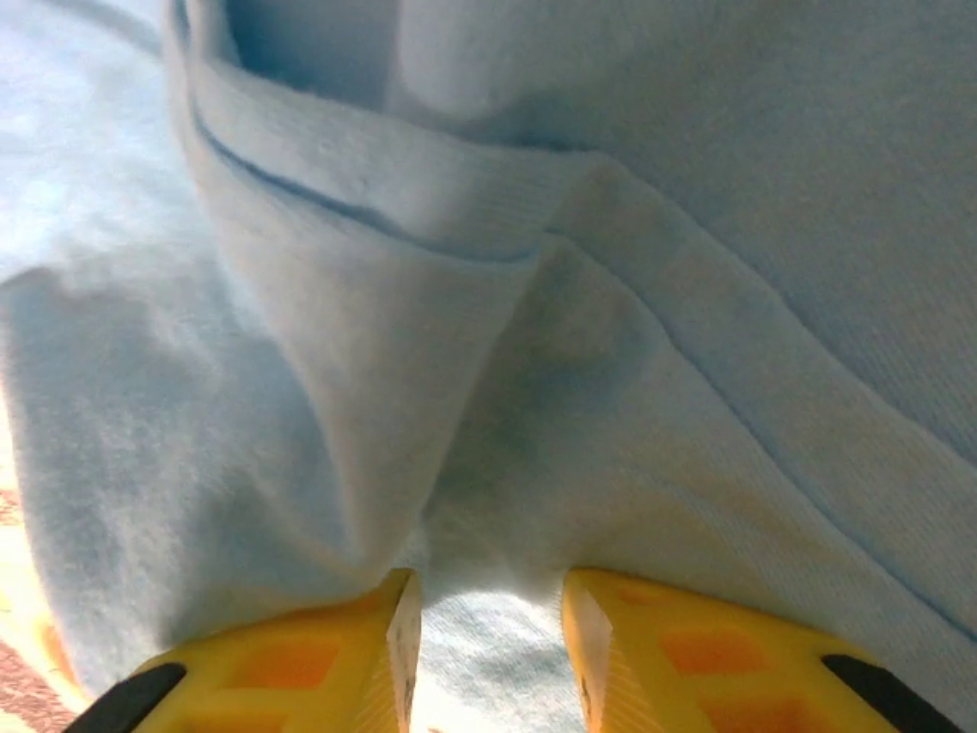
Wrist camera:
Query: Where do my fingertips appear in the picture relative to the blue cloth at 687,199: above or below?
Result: below
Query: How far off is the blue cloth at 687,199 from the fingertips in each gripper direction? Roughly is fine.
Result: 2 cm to the right, 6 cm up, 0 cm back
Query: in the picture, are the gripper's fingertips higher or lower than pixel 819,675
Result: higher
